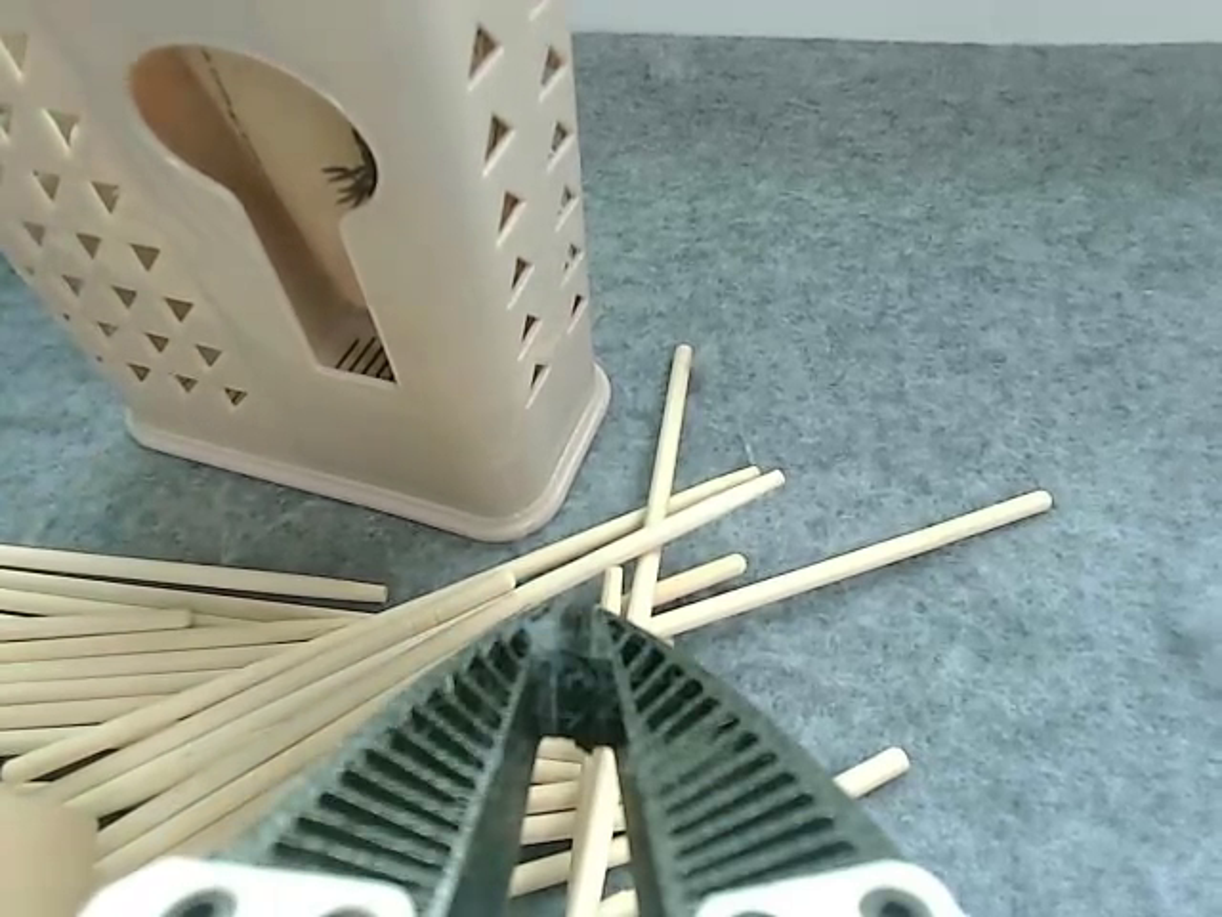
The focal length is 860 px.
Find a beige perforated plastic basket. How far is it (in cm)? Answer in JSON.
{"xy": [218, 276], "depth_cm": 18.6}
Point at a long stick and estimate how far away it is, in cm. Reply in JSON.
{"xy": [821, 574], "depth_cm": 21.7}
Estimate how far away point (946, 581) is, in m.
0.222
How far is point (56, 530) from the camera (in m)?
0.243
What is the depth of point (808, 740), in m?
0.198
